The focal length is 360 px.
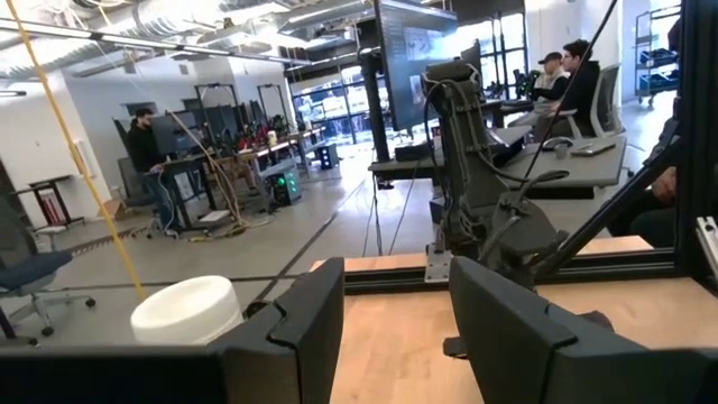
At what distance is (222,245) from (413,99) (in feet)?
10.65

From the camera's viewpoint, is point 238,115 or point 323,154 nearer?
point 238,115

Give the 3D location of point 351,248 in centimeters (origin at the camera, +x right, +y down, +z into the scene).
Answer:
(-9.0, 37.6, 319.3)

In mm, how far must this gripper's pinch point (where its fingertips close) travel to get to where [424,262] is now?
734

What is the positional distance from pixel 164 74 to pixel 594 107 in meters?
5.63

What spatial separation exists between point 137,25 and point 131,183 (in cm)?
199.1

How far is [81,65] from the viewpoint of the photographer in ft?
16.43

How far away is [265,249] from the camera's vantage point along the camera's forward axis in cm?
355.4

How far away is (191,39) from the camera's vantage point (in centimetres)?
516.5

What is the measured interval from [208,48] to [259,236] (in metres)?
3.05

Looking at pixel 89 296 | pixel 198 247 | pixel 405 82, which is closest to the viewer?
pixel 405 82

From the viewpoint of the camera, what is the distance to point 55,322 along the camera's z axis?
2.90 meters

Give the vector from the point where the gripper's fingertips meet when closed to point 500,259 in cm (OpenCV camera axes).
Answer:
(14.8, 4.3, 30.4)

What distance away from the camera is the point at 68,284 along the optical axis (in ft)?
11.96

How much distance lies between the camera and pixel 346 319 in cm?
67.9

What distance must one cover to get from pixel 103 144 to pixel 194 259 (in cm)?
300.0

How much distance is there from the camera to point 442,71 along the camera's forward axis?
572mm

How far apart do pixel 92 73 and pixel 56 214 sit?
223.1cm

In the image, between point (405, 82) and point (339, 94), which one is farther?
point (339, 94)

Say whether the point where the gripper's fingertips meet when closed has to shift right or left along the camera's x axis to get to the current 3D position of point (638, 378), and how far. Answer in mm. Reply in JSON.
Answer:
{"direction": "right", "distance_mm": 22}

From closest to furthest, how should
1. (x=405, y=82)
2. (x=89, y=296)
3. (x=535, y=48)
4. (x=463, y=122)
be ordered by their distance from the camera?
(x=463, y=122), (x=405, y=82), (x=89, y=296), (x=535, y=48)

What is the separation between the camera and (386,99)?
118.7 centimetres

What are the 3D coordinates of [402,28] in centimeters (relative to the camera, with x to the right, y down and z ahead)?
(13.2, -58.1, 118.7)

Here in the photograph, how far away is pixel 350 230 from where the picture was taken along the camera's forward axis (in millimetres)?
3611

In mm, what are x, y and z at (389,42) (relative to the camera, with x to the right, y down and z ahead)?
(87, -511, 1132)

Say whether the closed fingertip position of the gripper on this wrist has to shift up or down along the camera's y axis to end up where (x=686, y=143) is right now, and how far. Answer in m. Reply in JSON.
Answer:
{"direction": "up", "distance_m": 0.113}

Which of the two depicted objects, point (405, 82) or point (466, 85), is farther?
point (405, 82)
